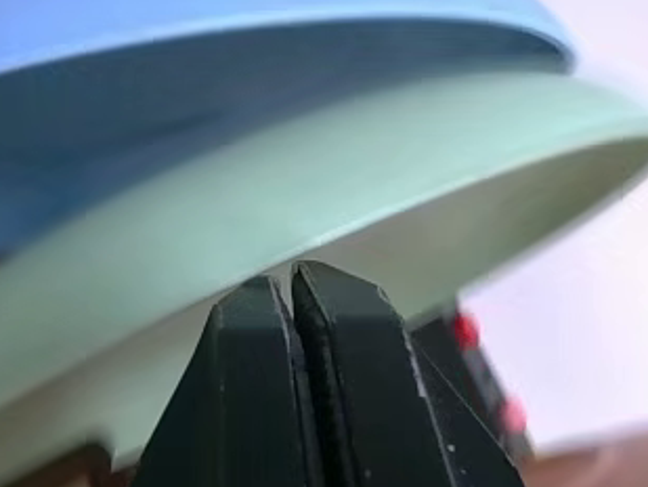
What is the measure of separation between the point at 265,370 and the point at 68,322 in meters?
0.06

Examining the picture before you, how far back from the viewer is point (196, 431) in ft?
0.21

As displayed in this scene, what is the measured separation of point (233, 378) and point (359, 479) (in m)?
0.01

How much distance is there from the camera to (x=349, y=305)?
0.258ft

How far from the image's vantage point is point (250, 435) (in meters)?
0.06

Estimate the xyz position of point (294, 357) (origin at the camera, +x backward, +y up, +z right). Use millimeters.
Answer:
(-75, -10, -3)

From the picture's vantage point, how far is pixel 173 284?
0.382 ft

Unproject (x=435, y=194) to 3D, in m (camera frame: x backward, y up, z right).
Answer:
(-0.129, 0.007, 0.016)

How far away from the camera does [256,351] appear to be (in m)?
0.07

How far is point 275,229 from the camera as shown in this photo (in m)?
0.12

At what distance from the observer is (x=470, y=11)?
151mm

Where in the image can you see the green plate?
(242, 269)

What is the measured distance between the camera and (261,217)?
0.12 metres
